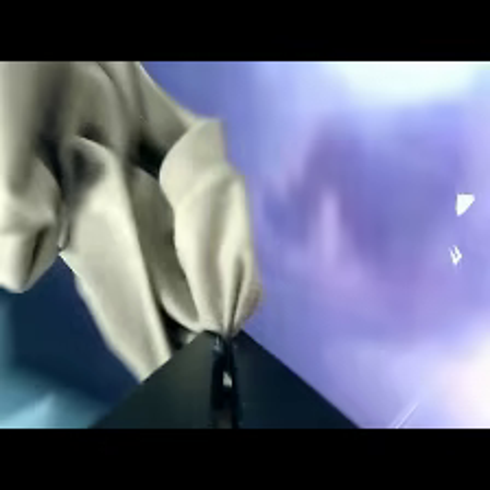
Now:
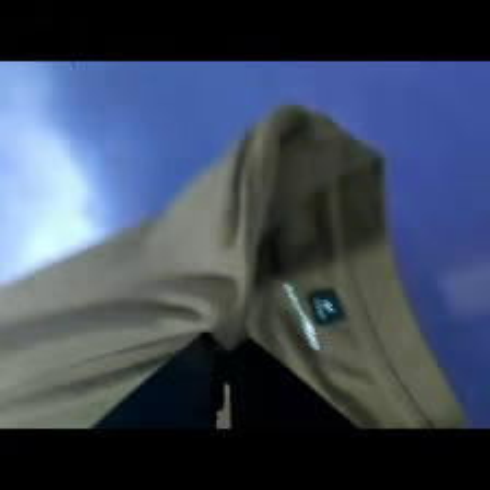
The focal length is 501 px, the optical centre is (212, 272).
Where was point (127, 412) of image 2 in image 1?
on the gripper
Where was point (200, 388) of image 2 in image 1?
on the gripper
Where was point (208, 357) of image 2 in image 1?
on the gripper
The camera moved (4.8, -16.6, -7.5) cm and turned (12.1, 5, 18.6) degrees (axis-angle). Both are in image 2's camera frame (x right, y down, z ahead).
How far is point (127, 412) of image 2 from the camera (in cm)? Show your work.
In image 1: it moves with the camera, so can't triangulate
Depth by eye: about 10.4 cm
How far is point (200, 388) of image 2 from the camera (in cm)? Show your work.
In image 1: it moves with the camera, so can't triangulate
Depth by eye: about 11.8 cm
